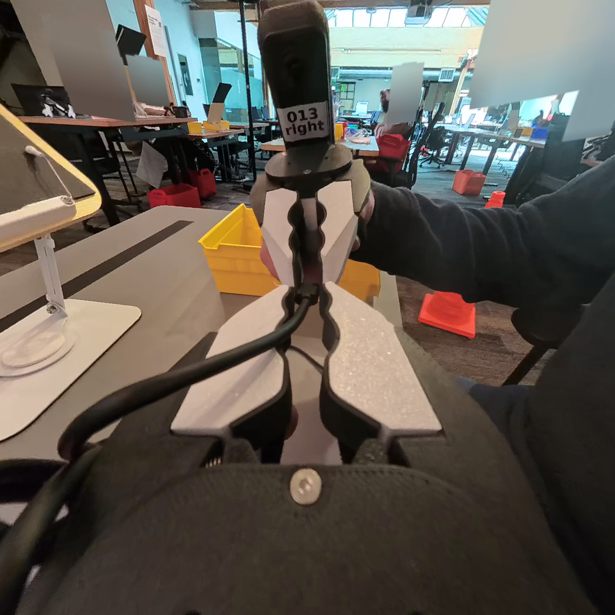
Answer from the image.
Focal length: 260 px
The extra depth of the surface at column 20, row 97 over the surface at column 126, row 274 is 1.485 metres.
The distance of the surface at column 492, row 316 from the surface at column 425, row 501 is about 1.888 metres.
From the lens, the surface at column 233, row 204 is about 3.213 metres away.
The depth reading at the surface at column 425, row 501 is 0.047 metres.
